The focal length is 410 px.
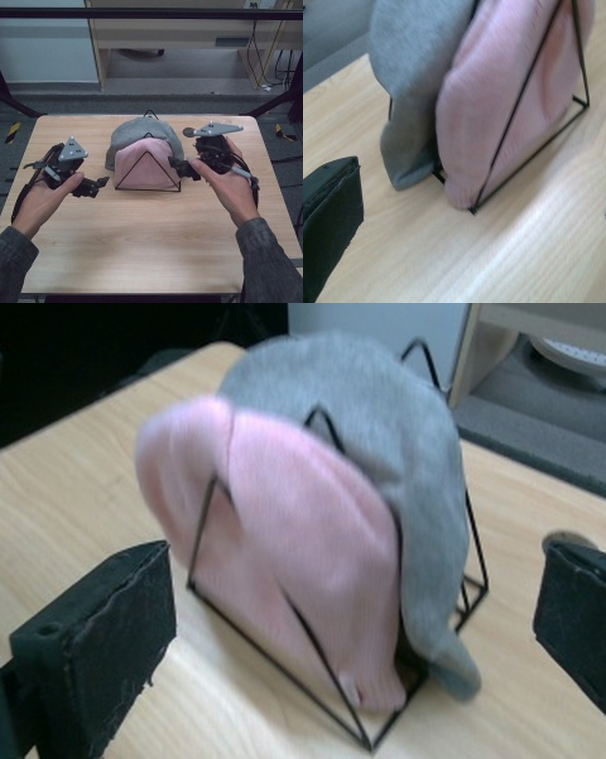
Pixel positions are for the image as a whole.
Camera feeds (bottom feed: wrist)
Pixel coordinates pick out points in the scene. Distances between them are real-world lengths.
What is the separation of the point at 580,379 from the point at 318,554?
1858mm

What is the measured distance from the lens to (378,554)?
182 mm

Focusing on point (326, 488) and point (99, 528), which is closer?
point (326, 488)

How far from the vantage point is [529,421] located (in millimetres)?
1406

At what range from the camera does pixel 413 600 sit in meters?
0.195

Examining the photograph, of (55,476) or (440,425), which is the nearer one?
(440,425)

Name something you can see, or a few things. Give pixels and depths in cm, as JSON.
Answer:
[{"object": "grey cloth", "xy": [392, 425], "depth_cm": 19.1}, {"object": "pink cloth", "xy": [298, 522], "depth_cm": 16.8}]

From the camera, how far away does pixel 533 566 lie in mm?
343

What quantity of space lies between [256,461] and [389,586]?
0.281 ft

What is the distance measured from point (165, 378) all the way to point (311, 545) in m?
0.490

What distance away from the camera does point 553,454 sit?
4.246 feet

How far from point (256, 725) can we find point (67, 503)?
0.974 feet

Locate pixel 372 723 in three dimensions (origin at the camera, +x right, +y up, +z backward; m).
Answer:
(0.046, -0.128, -0.270)

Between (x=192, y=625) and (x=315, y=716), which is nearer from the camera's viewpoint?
(x=315, y=716)

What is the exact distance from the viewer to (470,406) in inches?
58.44

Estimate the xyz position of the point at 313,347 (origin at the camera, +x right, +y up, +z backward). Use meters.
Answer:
(0.006, 0.103, -0.231)

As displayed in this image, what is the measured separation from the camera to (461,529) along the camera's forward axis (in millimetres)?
185

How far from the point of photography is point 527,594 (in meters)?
0.326
